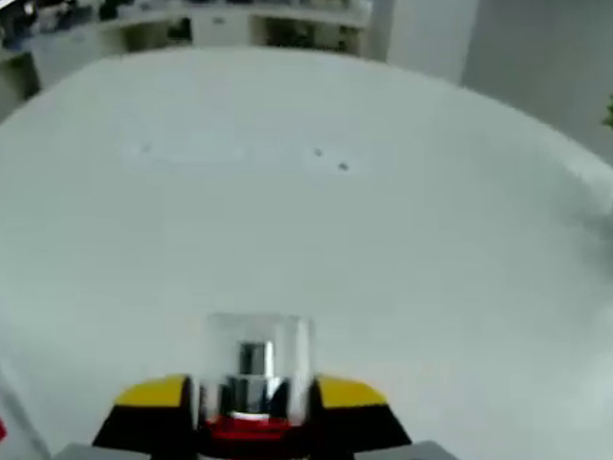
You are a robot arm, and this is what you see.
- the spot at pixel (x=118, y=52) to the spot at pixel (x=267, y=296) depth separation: 1.721 m
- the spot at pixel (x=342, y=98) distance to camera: 0.488 m
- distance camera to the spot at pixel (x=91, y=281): 0.186 m
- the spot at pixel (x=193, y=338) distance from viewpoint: 0.173 m
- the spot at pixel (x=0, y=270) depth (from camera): 0.168 m
